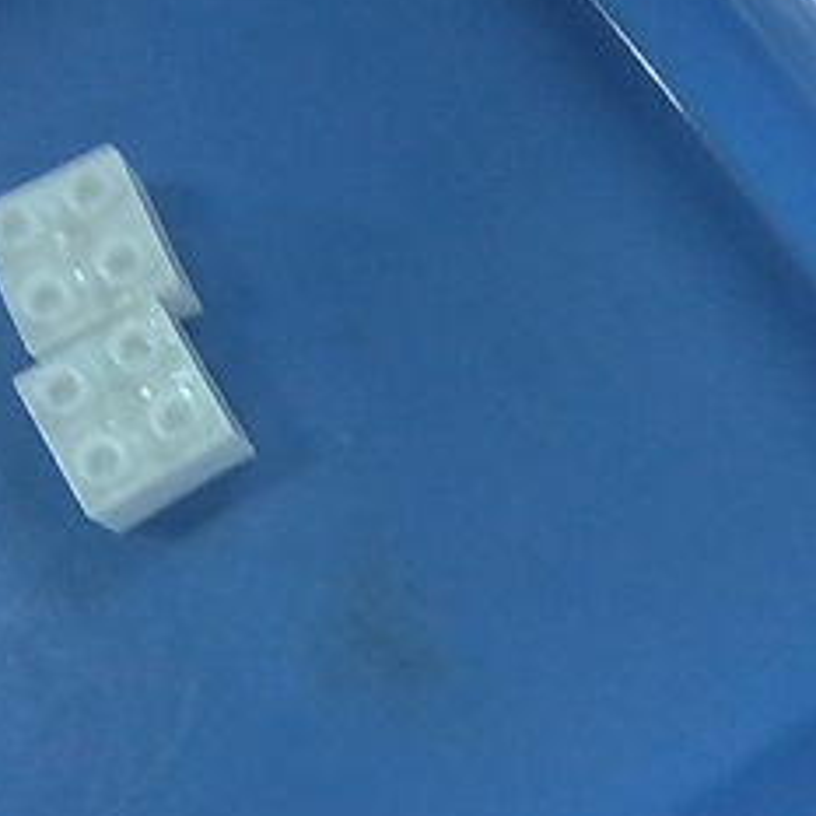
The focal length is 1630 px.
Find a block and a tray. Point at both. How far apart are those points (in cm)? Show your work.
Block: pixel (127, 411), depth ≈ 31.0 cm
Tray: pixel (705, 583), depth ≈ 31.4 cm
Difference across the image ≈ 11.5 cm
Depth difference = 31.4 - 31.0 = 0.4 cm
Straight-line distance = √(difference across the image² + depth difference²) = √(11.5² + 0.4²) = 11.5 cm
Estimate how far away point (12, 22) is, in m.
0.345
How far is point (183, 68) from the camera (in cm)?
34.0
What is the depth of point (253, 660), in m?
0.319
